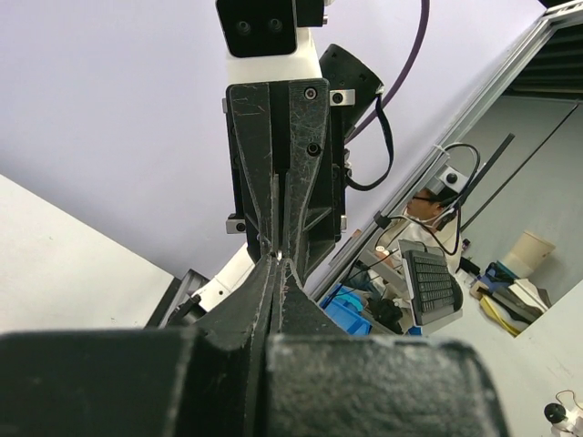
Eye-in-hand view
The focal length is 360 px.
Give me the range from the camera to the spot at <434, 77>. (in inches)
29.2 inches
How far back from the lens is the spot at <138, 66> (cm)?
73.3 centimetres
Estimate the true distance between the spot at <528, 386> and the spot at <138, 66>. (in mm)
2515 millimetres
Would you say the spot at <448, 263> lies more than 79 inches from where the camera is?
no
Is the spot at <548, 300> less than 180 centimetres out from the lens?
no
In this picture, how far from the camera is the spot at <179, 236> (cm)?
87.1 centimetres
